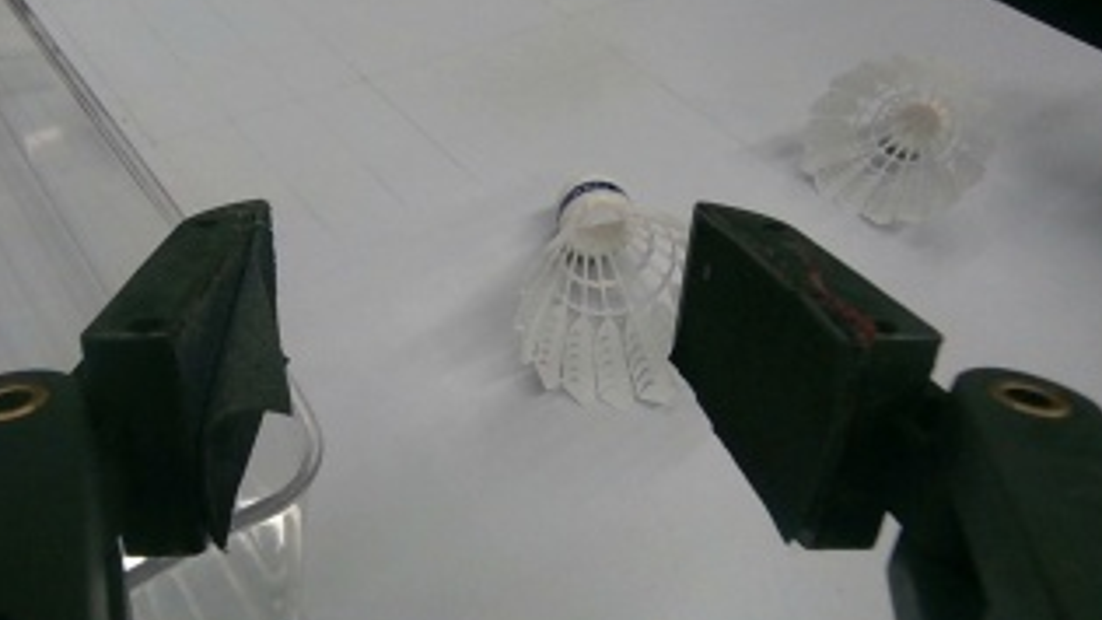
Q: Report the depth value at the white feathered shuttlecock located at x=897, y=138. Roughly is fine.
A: Around 31 cm.
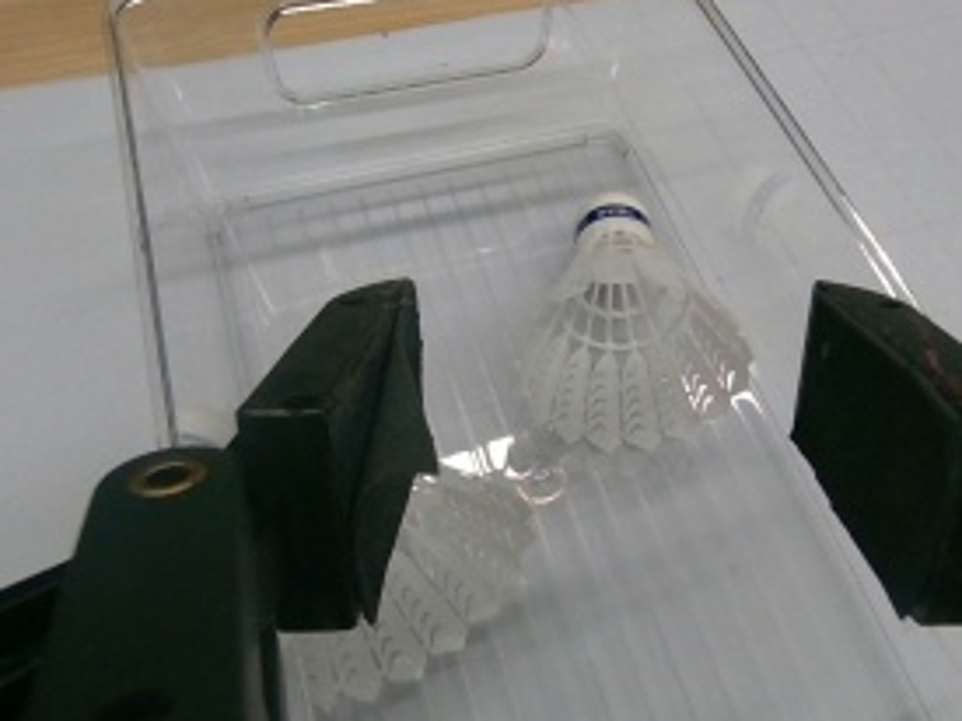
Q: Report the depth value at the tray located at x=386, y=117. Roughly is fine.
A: Around 28 cm.
